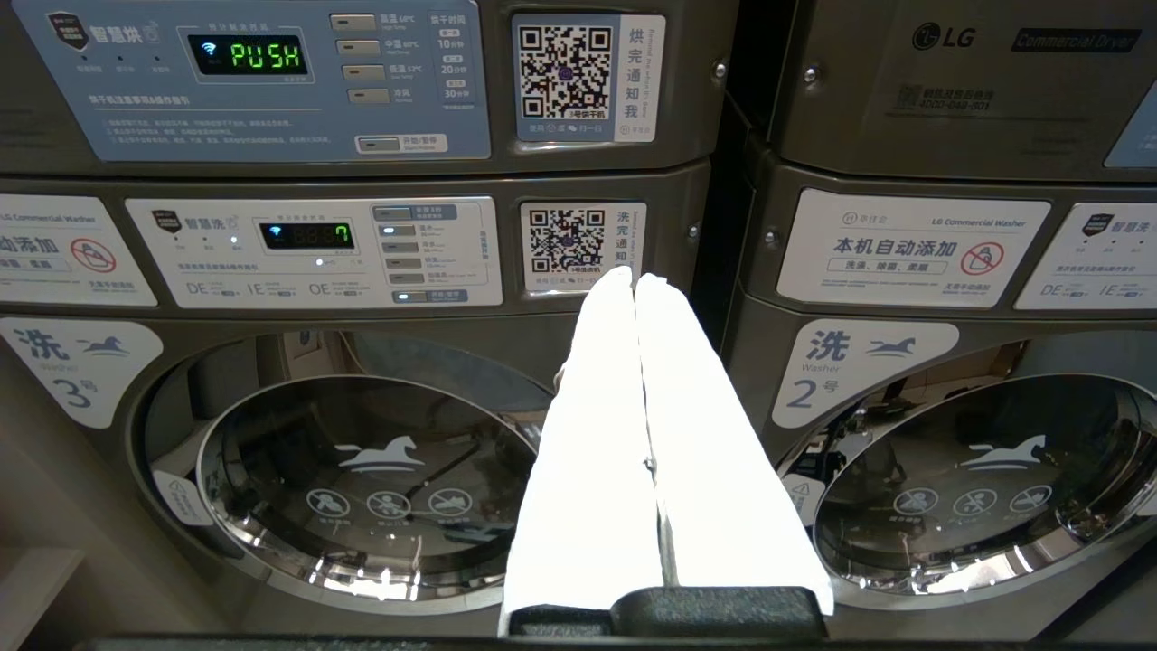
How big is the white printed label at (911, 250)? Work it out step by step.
Actual span ≈ 19.1 cm
Edge pixels: (789, 244), (1021, 257)
Apparent span = sqrt((1021 - 789)^2 + (257 - 244)^2) = 232 px
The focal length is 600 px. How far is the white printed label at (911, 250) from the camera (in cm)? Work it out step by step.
Distance from the camera = focal length * actual span / apparent span = 600 * 19.1 / 232 = 49.4 cm
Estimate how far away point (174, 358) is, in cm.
56.1
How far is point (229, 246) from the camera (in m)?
0.473
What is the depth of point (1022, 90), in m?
0.403
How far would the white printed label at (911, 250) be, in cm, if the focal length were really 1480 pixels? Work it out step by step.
Distance from the camera = focal length * actual span / apparent span = 1480 * 19.1 / 232 = 121.8 cm
